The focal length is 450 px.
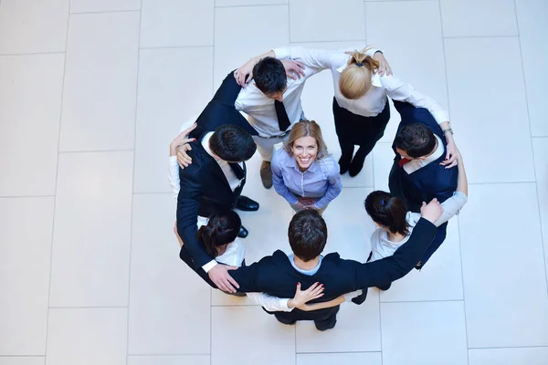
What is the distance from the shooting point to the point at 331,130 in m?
3.19

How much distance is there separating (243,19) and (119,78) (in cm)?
102

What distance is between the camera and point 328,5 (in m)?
3.37

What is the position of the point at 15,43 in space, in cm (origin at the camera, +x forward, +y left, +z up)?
(348, 198, 107)

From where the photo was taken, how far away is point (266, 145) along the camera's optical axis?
2.72 m

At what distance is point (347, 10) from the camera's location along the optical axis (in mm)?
3355

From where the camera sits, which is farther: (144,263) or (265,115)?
(144,263)

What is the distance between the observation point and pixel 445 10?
3326 millimetres

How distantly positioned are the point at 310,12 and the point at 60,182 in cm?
218

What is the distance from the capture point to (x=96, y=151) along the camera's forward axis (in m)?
3.24

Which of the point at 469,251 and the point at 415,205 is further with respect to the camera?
the point at 469,251

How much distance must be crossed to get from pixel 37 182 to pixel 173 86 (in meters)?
1.18

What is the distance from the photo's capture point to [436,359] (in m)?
2.81

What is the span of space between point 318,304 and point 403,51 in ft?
6.82

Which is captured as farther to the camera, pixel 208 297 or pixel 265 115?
pixel 208 297

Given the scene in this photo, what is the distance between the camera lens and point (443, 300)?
9.47 ft

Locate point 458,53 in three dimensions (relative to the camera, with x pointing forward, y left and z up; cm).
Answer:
(326, -132, 93)

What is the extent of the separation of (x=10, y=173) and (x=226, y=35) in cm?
185

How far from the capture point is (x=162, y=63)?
11.0ft

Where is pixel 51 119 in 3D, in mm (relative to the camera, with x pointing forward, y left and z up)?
(3320, 1624, 457)

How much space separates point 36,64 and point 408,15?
280 cm
